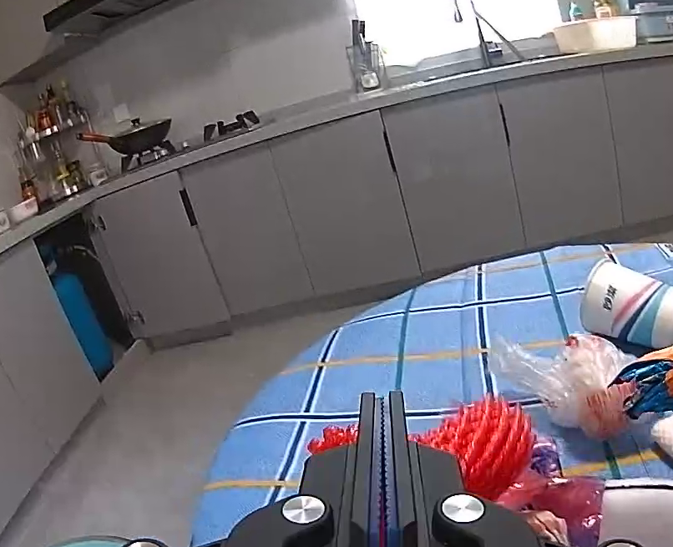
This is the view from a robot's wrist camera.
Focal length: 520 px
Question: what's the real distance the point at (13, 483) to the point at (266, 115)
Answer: 1.93m

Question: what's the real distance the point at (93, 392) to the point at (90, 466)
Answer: 0.35m

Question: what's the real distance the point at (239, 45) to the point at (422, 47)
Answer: 0.89m

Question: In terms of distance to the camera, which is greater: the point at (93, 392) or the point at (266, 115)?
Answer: the point at (266, 115)

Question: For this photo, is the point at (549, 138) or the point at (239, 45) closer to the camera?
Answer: the point at (549, 138)

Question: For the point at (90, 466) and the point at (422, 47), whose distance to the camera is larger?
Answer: the point at (422, 47)

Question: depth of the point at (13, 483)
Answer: 1.28m

